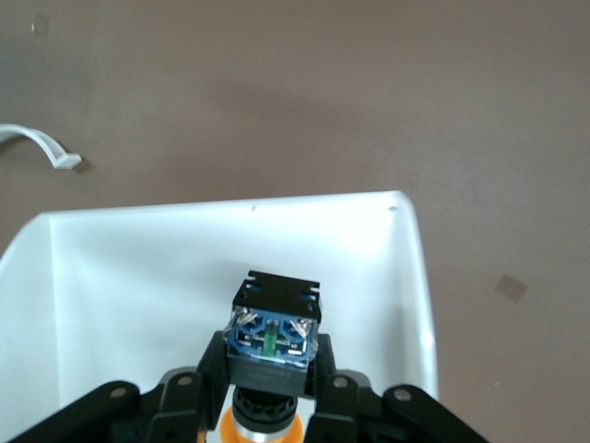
From where the picture was taken, the white drawer at <129, 277> is about 27.6 cm away.
The camera is separated from the blue relay at <272, 337> by 13.0 cm.
The distance between the lens and pixel <475, 350> is 42.6 cm.
Pixel <64, 291> and pixel <48, 397> sit about 8.1 cm from each other.
The range from the camera to pixel <48, 397> is 27.3 cm.
Between the blue relay at <272, 337> and the white drawer at <129, 277>, the distance is 18.9 cm.
The real-world distance between pixel <179, 218> and pixel <310, 403> is approximately 15.9 cm.
In terms of distance to the camera, between pixel <181, 425> and pixel <64, 291> the larger belongs to pixel <64, 291>.
